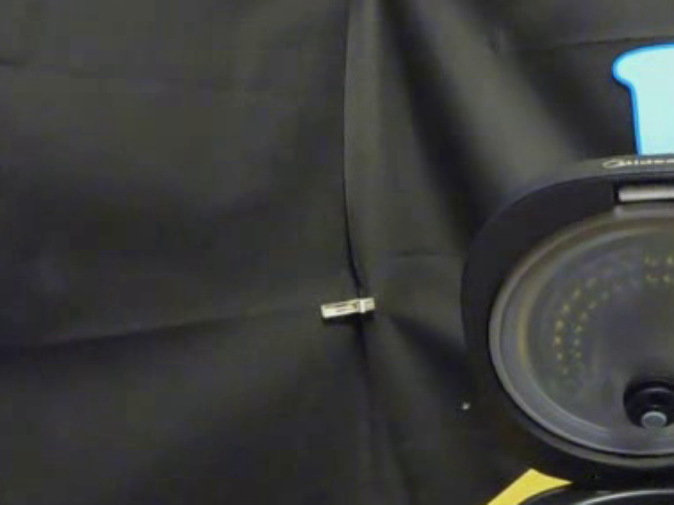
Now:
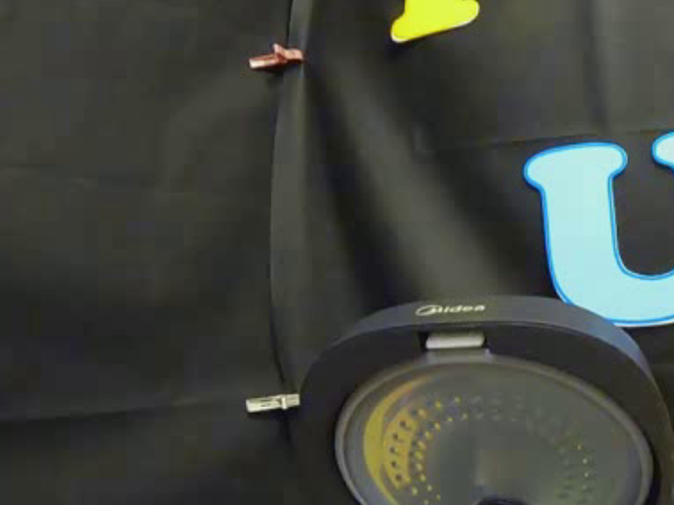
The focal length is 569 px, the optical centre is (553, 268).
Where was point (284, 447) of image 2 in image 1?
[358, 355]
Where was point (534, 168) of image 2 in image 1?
[622, 66]
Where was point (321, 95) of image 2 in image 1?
[394, 0]
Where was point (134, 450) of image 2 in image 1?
[206, 364]
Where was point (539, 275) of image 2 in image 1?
hidden
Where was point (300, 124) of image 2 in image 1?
[373, 28]
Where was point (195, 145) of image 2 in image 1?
[266, 50]
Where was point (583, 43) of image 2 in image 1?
out of view
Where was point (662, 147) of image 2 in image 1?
out of view
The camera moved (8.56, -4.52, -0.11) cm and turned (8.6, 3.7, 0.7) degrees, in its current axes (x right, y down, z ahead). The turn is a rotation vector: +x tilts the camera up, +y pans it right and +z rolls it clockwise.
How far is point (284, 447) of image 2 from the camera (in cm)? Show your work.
In image 1: (358, 355)
Lens distortion: too large to triangulate
Depth ≈ 95.5 cm
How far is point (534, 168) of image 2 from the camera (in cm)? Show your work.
In image 1: (622, 66)
Lens distortion: too large to triangulate
Depth ≈ 91.7 cm
